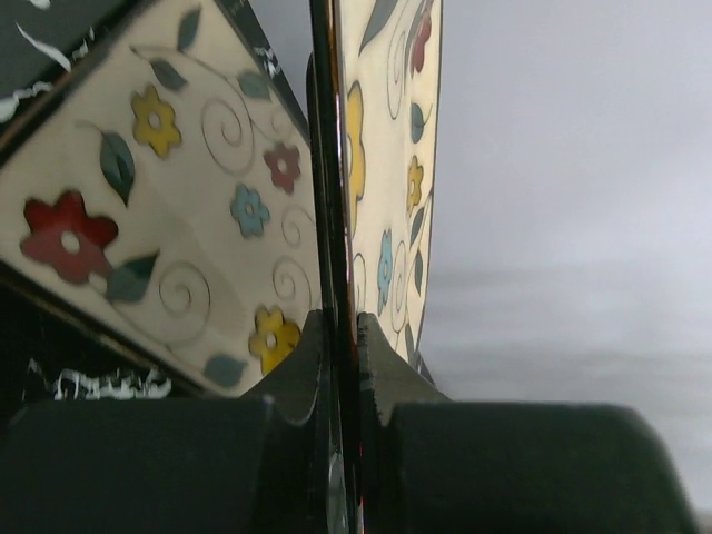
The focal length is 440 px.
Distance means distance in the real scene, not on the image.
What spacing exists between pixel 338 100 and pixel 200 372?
17.9 centimetres

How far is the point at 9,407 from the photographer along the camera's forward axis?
0.158m

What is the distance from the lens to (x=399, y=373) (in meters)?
0.093

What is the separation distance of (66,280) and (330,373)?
12.1 cm

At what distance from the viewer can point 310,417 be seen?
6.6 centimetres

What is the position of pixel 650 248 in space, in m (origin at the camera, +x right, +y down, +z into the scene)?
(0.273, -0.021, 0.400)

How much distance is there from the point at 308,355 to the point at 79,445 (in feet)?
0.239

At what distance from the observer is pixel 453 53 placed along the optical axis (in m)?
0.325

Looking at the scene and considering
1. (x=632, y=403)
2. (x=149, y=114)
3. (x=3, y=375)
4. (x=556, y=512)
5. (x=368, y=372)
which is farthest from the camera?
(x=632, y=403)

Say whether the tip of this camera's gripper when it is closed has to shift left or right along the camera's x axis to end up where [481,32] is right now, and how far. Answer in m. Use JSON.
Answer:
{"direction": "right", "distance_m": 0.091}

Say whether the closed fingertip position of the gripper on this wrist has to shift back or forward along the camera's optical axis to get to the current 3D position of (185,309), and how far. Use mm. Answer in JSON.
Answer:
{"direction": "forward", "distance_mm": 71}

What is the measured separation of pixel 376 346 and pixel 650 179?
0.354m

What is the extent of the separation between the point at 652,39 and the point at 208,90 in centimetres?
29.2

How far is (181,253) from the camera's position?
0.226 meters

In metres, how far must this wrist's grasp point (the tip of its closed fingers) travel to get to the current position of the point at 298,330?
0.169

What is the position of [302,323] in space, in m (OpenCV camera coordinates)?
(-0.040, 0.038, 0.315)

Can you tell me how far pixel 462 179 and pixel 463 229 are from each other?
5.8 centimetres

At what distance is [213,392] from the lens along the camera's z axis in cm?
22.8

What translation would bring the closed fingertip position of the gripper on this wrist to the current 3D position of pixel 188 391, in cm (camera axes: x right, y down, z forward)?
(-8.5, 4.2, 7.1)

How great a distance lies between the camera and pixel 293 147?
1.092 ft

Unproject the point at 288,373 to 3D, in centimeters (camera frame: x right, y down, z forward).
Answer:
(-1.5, 2.2, 9.2)

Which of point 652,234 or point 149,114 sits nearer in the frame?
point 149,114

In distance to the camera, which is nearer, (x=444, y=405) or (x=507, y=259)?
(x=444, y=405)

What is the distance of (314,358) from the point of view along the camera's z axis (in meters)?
0.102

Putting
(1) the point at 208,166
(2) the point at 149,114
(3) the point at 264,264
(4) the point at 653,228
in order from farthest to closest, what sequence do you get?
(4) the point at 653,228
(3) the point at 264,264
(1) the point at 208,166
(2) the point at 149,114

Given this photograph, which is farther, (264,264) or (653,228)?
(653,228)

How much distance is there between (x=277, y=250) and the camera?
0.989 feet
